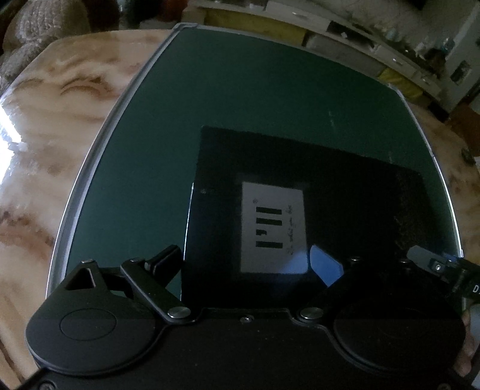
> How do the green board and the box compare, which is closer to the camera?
box
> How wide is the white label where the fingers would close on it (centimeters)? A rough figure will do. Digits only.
4
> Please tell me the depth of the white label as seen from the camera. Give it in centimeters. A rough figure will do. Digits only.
15
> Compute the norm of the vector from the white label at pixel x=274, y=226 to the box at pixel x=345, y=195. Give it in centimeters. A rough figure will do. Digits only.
7
